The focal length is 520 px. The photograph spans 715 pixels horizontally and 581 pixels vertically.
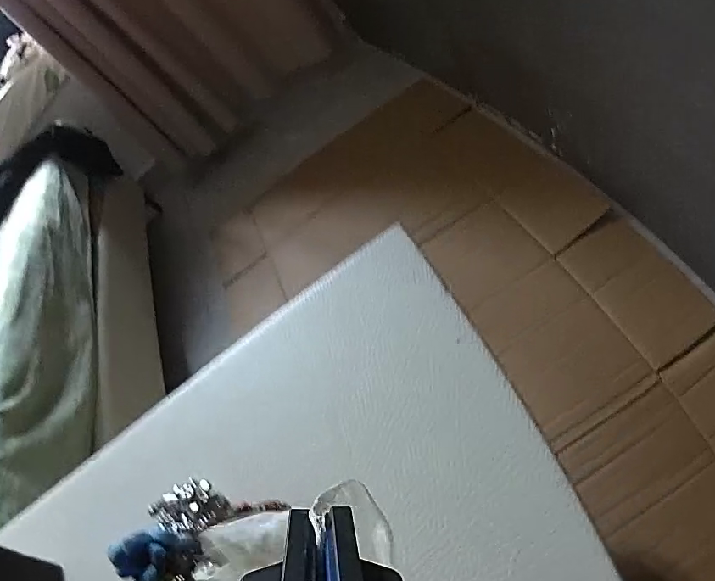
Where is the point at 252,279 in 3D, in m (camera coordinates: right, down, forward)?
(-0.226, -0.027, 1.119)

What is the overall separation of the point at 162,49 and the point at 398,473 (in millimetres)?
1439

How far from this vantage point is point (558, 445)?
598 mm

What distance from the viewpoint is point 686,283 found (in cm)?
63.0

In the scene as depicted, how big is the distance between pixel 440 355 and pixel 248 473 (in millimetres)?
108

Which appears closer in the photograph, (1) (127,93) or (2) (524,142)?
(2) (524,142)

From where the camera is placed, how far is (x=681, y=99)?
45.2 cm

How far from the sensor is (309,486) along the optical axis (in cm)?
21.4

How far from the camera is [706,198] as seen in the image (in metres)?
0.510

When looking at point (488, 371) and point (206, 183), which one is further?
point (206, 183)

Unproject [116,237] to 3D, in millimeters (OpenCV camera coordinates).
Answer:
(-545, -140, 1110)

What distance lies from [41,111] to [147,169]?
1.332 ft

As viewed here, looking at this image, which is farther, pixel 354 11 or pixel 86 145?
pixel 354 11

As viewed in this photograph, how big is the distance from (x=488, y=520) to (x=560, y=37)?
0.642 meters

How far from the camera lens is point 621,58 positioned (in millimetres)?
507

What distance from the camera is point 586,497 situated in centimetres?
54.3

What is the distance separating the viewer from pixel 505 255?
81.3 centimetres

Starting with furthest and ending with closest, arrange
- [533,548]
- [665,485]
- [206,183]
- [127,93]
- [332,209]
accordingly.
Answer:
[206,183] > [127,93] > [332,209] > [665,485] > [533,548]

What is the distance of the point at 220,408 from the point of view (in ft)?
0.891

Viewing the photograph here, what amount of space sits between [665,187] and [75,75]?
4.541 feet

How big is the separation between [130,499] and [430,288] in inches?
8.22

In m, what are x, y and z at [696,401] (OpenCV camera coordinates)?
(0.422, 0.113, 0.537)

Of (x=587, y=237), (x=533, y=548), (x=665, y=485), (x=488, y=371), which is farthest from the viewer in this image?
(x=587, y=237)
